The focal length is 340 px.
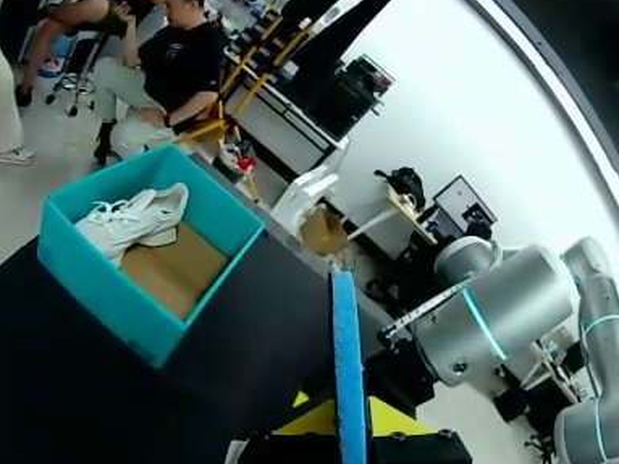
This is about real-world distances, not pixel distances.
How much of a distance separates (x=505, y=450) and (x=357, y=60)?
3.842 meters

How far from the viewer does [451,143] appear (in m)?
2.835

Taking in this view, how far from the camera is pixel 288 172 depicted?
333.8cm

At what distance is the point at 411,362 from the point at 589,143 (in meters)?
3.125

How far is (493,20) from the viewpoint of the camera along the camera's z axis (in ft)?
7.587

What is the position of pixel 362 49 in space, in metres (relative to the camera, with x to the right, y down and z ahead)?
(0.411, -1.618, 2.676)

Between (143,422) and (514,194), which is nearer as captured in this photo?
(143,422)

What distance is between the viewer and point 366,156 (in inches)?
120.68

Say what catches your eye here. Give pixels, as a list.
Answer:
- insole (348, 375)

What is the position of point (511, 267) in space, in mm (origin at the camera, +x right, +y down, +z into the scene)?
(218, 35, 322)

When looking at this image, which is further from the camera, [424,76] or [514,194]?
[514,194]

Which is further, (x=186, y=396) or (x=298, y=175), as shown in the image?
(x=298, y=175)

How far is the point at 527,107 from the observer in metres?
2.528

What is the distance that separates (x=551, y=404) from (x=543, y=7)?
4426mm

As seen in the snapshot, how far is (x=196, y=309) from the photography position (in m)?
0.475

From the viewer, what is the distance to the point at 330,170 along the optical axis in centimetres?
319.1

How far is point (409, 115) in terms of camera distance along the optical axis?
2826 millimetres

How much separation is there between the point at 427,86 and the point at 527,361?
3533 mm
